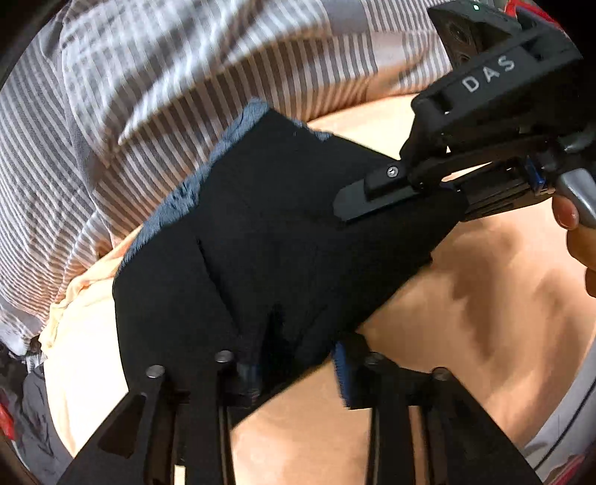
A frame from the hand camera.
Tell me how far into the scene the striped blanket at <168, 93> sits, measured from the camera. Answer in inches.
6.1 inches
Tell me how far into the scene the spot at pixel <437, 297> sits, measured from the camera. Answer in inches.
5.2 inches
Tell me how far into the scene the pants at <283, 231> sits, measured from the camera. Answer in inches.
6.0 inches
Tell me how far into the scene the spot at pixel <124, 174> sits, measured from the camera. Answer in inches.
7.8 inches
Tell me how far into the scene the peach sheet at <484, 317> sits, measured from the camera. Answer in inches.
4.6 inches
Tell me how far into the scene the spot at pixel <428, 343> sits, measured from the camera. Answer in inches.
4.8 inches
